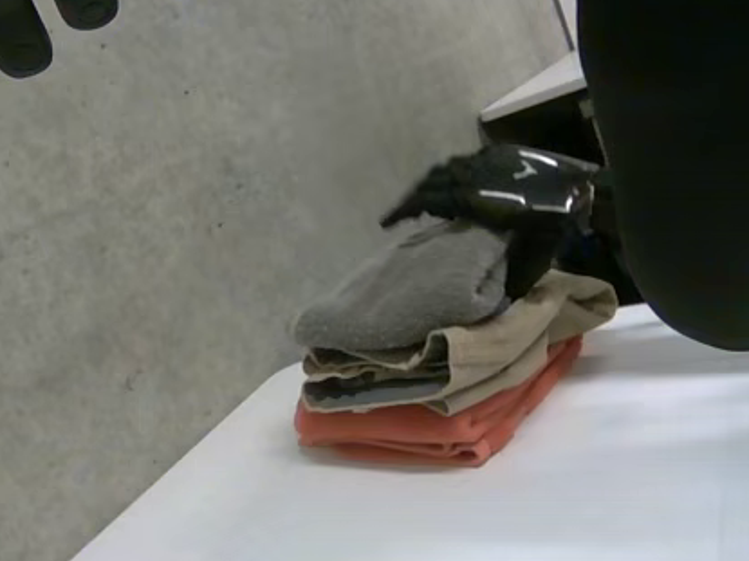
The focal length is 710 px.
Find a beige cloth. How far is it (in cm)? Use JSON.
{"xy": [464, 363], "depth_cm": 49.7}
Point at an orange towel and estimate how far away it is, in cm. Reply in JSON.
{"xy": [392, 435], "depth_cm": 56.5}
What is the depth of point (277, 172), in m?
1.048
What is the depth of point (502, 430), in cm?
54.3
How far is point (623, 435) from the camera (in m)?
0.498
